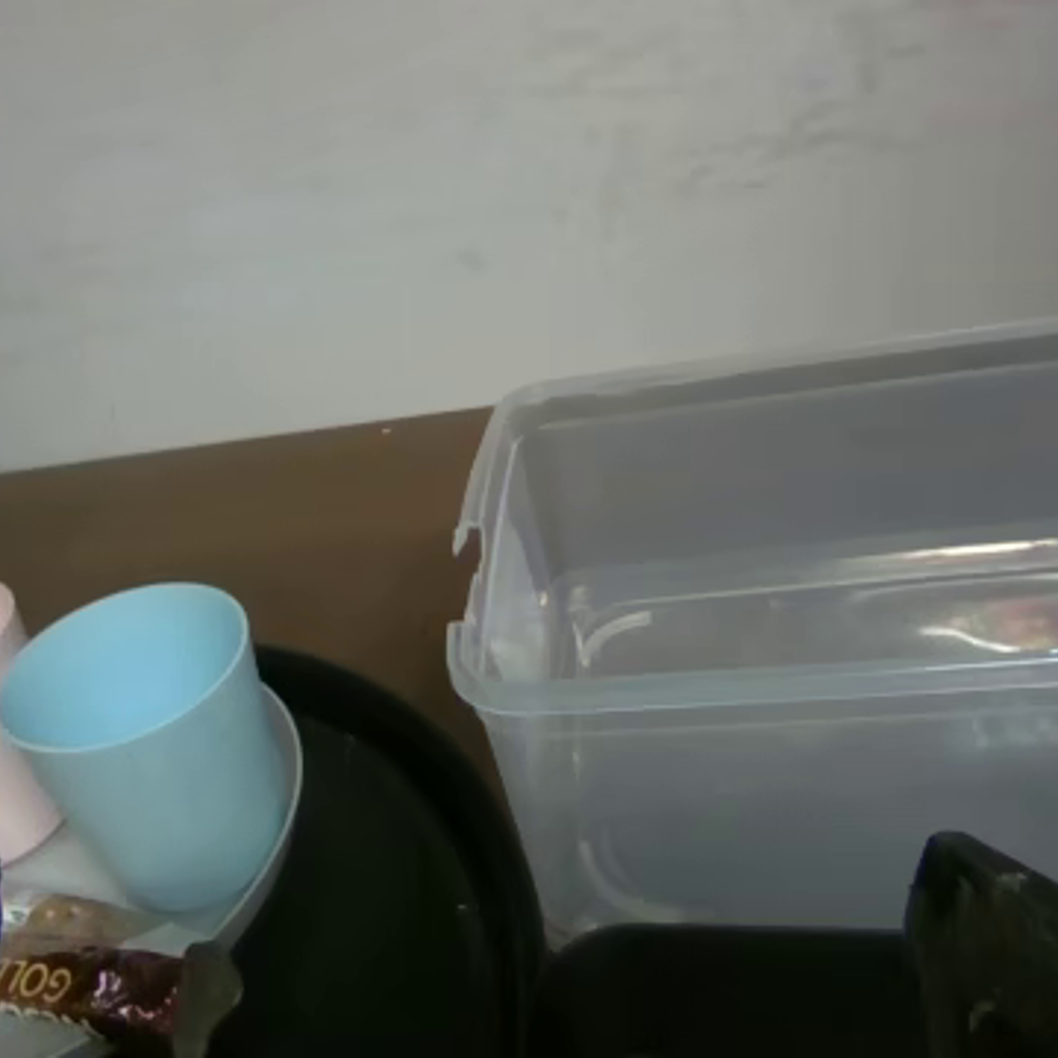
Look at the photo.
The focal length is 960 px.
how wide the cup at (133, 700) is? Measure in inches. 2.6 in.
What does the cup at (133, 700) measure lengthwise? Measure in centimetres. 10.1 cm.
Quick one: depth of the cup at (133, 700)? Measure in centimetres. 31.9 cm.
